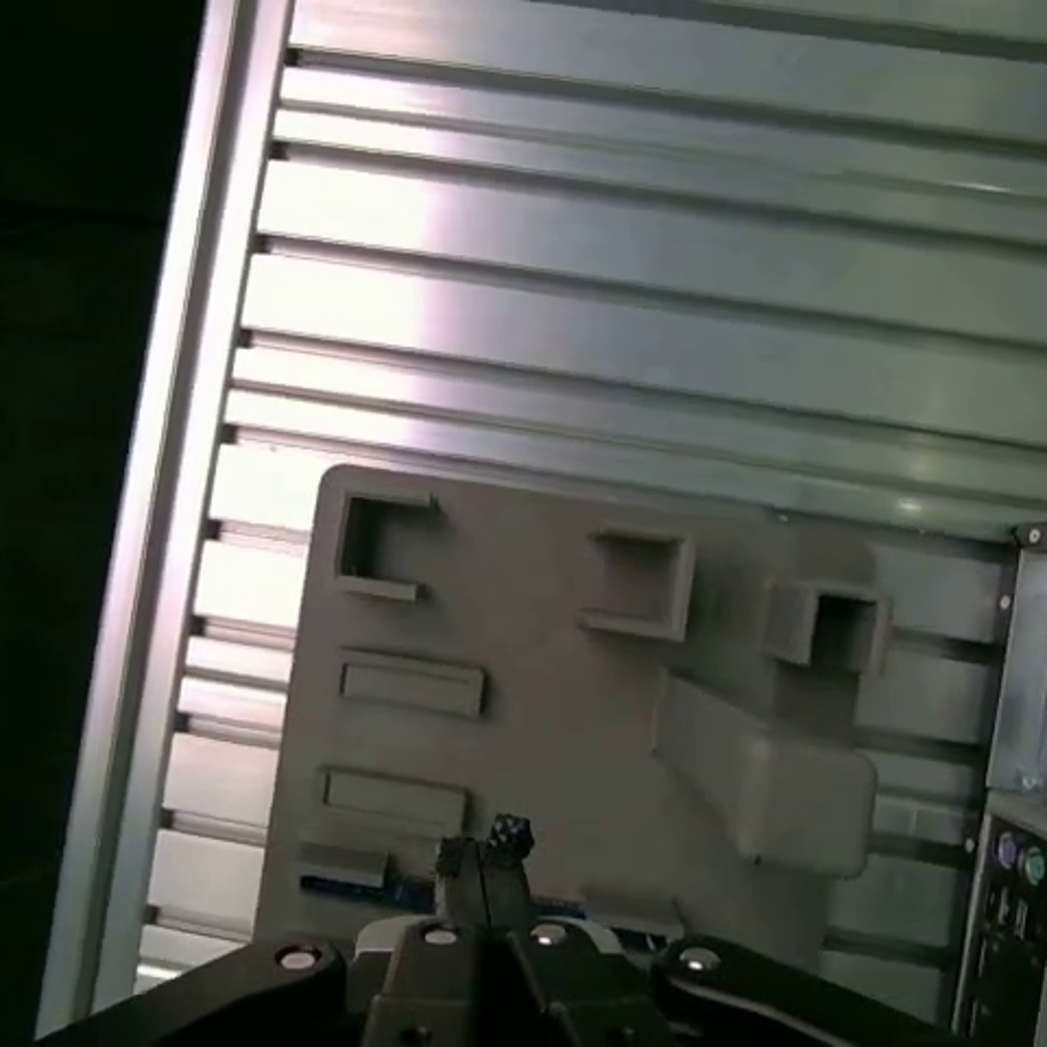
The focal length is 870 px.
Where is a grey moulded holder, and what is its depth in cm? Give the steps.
Position in the image: (821, 622)
Edges: (765, 619), (888, 632)
Size in the image = √((888 − 765)² + (632 − 619)²) = 124 px
True size ≈ 4.2 cm
Depth = focal length × true size / size in the image = 870 × 4.2 / 124 = 29.5 cm
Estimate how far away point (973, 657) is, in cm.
33.5
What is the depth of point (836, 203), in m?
0.341
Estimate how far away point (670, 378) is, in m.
0.343
